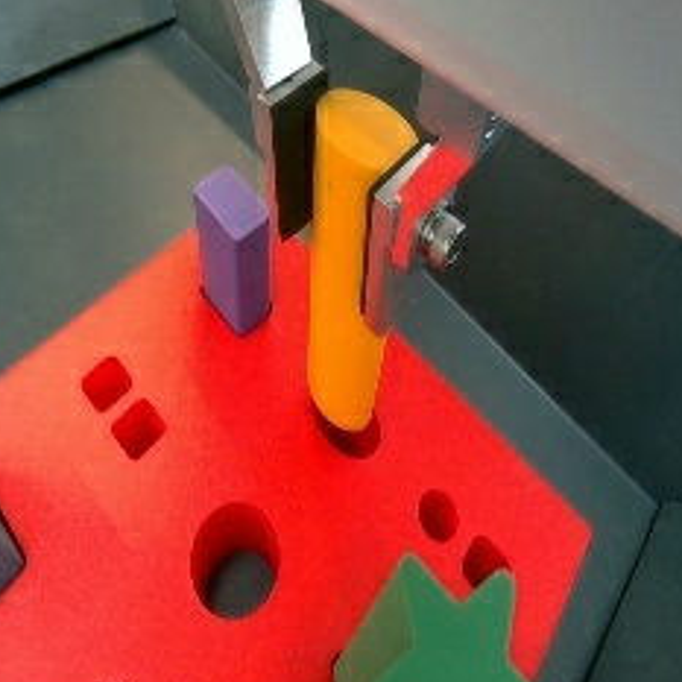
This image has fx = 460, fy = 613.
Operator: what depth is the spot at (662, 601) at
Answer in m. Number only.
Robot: 0.231
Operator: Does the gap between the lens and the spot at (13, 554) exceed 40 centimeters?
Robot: No.
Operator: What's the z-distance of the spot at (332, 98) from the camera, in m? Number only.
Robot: 0.135
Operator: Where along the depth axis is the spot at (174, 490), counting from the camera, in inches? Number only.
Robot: 7.5
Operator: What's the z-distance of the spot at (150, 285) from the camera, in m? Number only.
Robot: 0.235
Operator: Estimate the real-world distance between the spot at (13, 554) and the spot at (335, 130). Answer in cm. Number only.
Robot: 16.3
